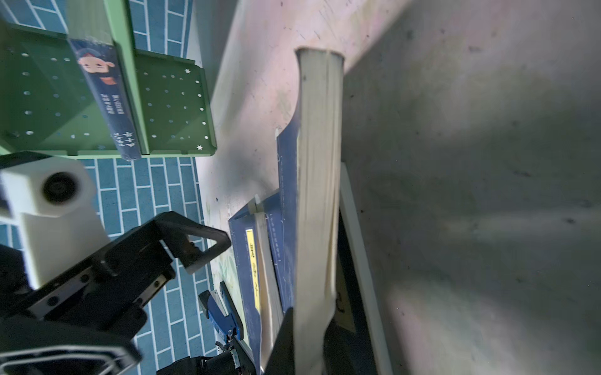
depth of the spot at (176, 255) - 20.5 cm
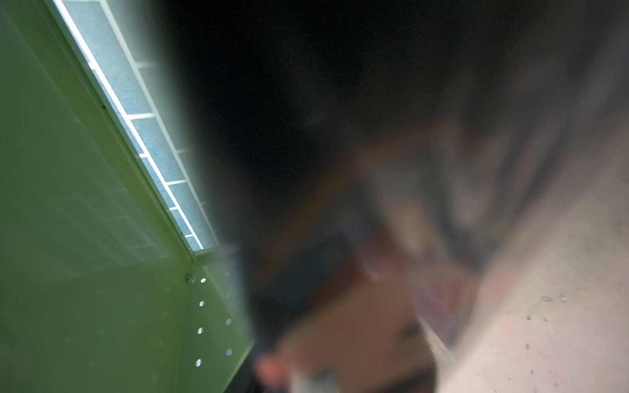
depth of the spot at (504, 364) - 18.2 cm
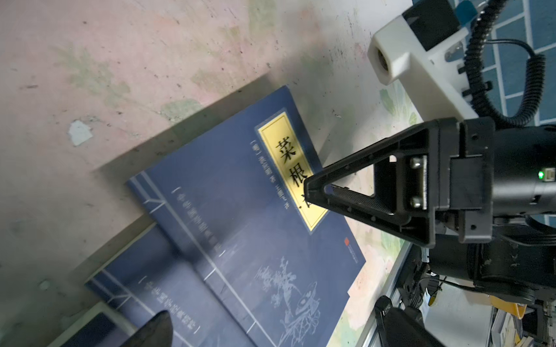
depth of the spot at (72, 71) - 12.0 cm
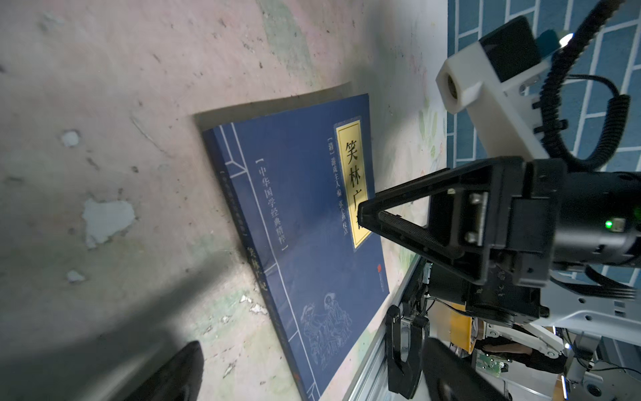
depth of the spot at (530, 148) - 12.7 cm
